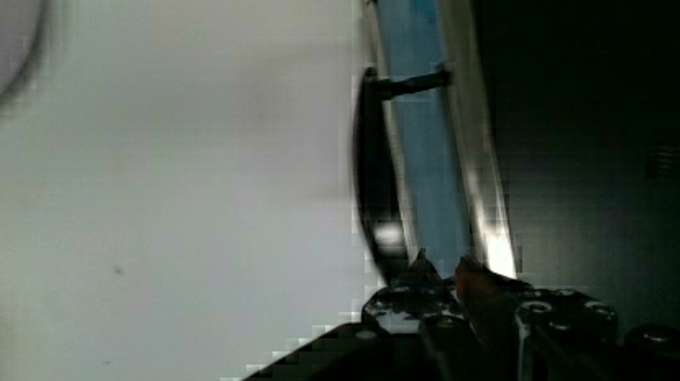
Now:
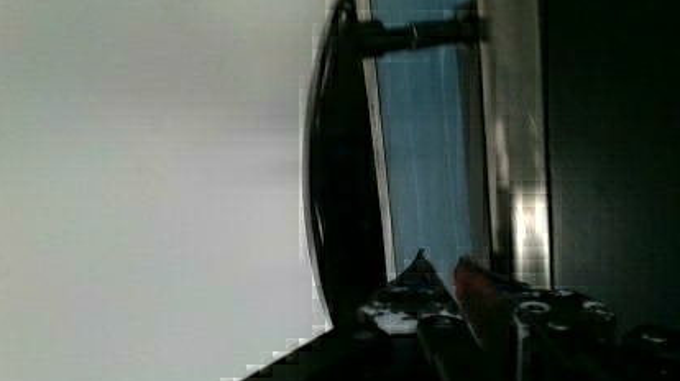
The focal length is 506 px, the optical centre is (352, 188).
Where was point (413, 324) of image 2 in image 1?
on the gripper
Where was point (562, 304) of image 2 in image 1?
on the gripper
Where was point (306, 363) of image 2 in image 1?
on the gripper
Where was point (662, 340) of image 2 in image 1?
on the gripper
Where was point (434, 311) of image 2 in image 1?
on the gripper
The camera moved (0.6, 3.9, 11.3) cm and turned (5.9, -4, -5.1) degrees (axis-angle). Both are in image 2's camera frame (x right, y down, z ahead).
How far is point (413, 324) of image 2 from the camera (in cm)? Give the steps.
Match in image 1: it moves with the camera, so can't triangulate
Estimated depth ≈ 11.2 cm
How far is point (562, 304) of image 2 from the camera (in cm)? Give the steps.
Match in image 1: it moves with the camera, so can't triangulate
Estimated depth ≈ 12.8 cm
